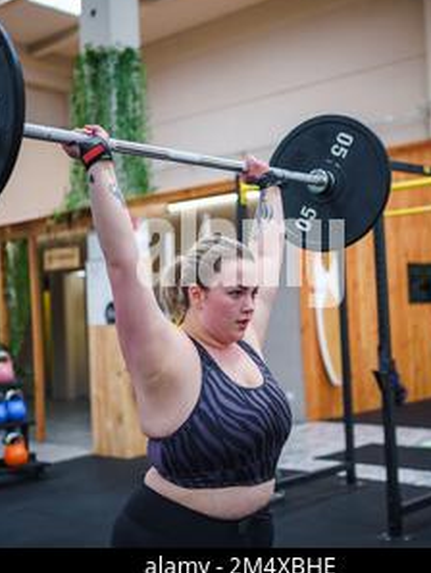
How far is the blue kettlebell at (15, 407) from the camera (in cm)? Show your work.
Edge pixels: (13, 389), (18, 421)
True size ≈ 21.0 cm
Size in pixels = √((18 - 13)² + (421 - 389)²) = 32 px
Focal length ≈ 740 px
Depth = focal length · true size / size in pixels = 740 · 21.0 / 32 = 485.6 cm
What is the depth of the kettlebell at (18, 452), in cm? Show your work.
Edge pixels: (15, 431), (15, 468)
True size ≈ 21.9 cm
Size in pixels = 468 - 431 = 37 px
Depth = focal length · true size / size in pixels = 740 · 21.9 / 37 = 438.0 cm
